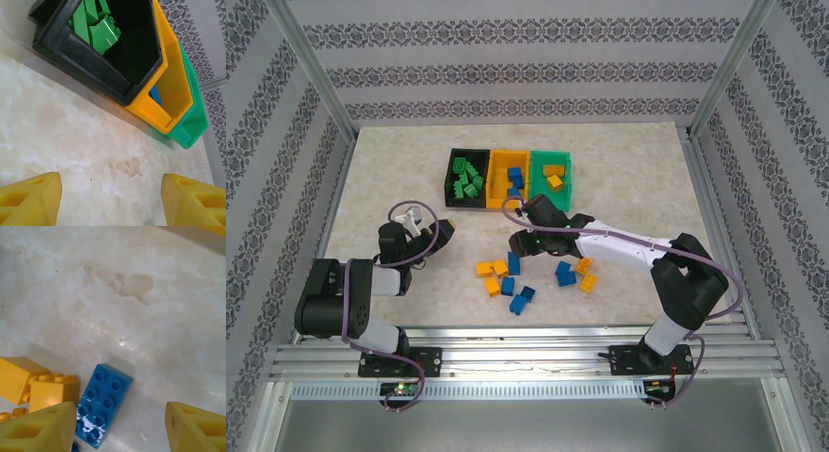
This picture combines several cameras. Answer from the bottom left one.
how far r the fingers from the blue brick at (103, 402)
a) 4.3 centimetres
b) 6.3 centimetres
b)
